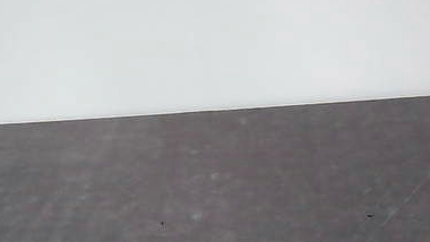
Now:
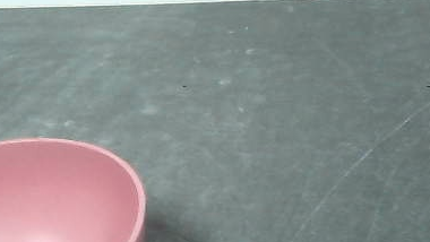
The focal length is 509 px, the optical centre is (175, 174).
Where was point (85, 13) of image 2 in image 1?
[56, 130]
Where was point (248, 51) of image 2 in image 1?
[213, 176]
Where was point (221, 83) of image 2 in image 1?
[194, 217]
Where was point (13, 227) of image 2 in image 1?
out of view
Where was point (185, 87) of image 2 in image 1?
[163, 224]
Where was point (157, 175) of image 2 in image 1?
out of view
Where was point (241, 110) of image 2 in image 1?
out of view
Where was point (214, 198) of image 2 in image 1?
out of view
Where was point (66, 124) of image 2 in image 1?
out of view
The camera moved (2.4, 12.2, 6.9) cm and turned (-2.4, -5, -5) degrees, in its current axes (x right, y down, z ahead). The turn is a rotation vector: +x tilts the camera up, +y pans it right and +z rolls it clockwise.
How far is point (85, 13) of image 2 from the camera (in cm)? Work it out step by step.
In image 1: (56, 130)
Lens distortion: small
Without the rotation = (56, 130) rotated by (2.4, 5, 5) degrees = (107, 101)
Disparity in y = 101 - 13 = 88 px
Pixels from centre = 101 - 174 = -73 px
Depth = (focal length * move down - pixels from centre * move ahead) / disparity = (509 * 12.2 - (-73) * 6.9) / 88 = (6209.8 - (-503.7)) / 88 = 6713.5 / 88 = 76.3 cm
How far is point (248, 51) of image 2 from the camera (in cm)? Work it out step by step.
In image 1: (213, 176)
Lens distortion: small
Without the rotation = (213, 176) rotated by (2.4, 5, 5) degrees = (259, 160)
Disparity in y = 160 - 51 = 109 px
Pixels from centre = 160 - 174 = -14 px
Depth = (focal length * move down - pixels from centre * move ahead) / disparity = (509 * 12.2 - (-14) * 6.9) / 109 = (6209.8 - (-96.6)) / 109 = 6306.4 / 109 = 57.9 cm
